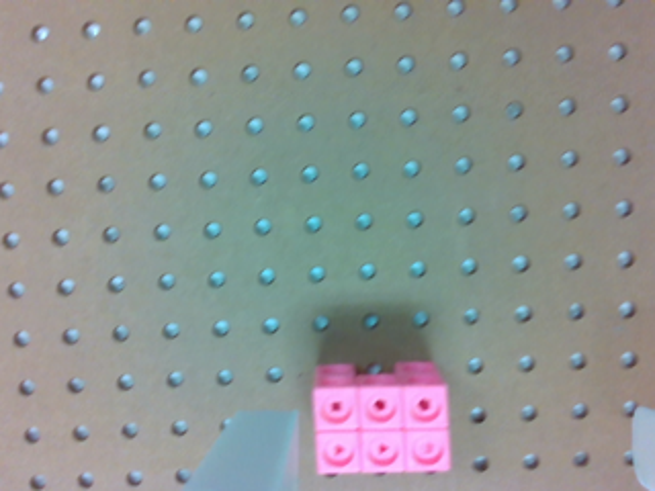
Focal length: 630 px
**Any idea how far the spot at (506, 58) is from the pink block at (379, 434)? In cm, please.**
18.7 centimeters

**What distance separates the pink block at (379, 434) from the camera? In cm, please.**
27.9 centimeters

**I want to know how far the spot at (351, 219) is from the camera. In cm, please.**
31.1 centimeters

